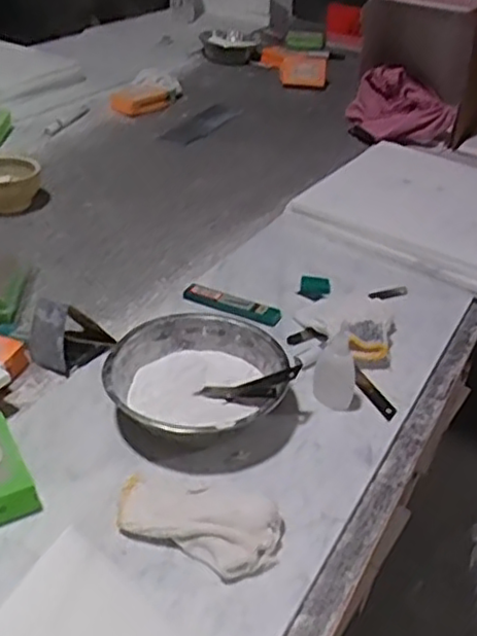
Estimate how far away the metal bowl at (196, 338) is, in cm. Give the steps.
Opposite edges: (102, 366), (289, 365)
True span ≈ 17.3 cm
Span in pixels = √((289 − 102)² + (366 − 365)²) = 187 px
Focal length ≈ 690 px
Depth = focal length × true span ÷ span in pixels = 690 × 17.3 ÷ 187 = 63.8 cm
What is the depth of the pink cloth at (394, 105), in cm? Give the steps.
Opposite edges: (346, 110), (457, 110)
True span ≈ 20.9 cm
Span in pixels = 457 − 346 = 111 px
Depth = focal length × true span ÷ span in pixels = 690 × 20.9 ÷ 111 = 129.9 cm
